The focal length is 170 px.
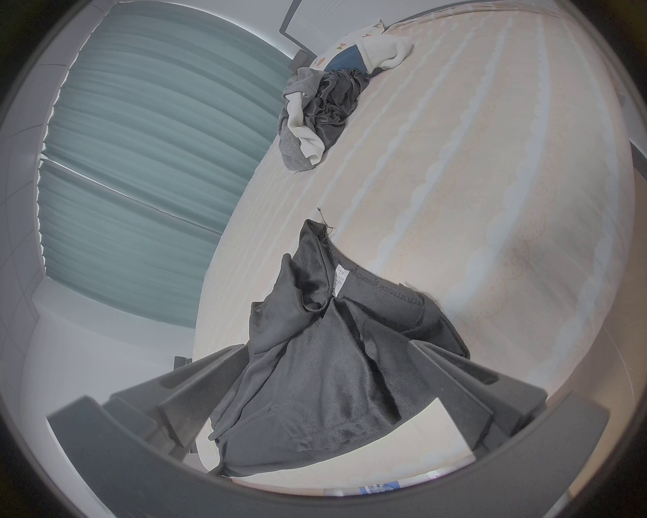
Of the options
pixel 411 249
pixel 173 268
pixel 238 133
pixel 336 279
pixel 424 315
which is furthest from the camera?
pixel 173 268

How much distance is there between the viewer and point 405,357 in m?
0.104

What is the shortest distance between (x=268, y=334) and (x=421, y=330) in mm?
185

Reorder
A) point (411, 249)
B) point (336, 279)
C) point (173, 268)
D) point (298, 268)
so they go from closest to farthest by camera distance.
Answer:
1. point (411, 249)
2. point (336, 279)
3. point (298, 268)
4. point (173, 268)

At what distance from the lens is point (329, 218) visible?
0.782ft

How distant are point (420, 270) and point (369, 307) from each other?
53mm

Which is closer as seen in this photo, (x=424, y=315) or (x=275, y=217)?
(x=424, y=315)

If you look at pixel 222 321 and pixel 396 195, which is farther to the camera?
pixel 222 321

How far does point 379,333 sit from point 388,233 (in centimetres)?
9.0

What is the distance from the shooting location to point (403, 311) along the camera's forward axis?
0.387 ft

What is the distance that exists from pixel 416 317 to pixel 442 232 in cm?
6.7

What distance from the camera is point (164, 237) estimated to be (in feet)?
4.409

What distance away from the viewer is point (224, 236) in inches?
42.44

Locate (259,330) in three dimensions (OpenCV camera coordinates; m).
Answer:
(-0.094, 0.105, 0.240)

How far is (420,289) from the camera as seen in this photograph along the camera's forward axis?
12.1 cm

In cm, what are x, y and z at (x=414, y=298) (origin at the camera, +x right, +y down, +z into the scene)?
(6.6, 2.8, 11.6)

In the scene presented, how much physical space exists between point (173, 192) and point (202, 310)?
108.9 cm

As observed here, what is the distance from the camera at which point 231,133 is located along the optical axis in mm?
1142

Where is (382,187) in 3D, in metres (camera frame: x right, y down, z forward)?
(0.066, -0.081, 0.182)

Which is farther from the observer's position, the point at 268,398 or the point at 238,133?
the point at 238,133

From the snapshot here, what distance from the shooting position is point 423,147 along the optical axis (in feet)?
0.501

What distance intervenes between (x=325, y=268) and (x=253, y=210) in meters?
0.533

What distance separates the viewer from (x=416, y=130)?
16.5 centimetres
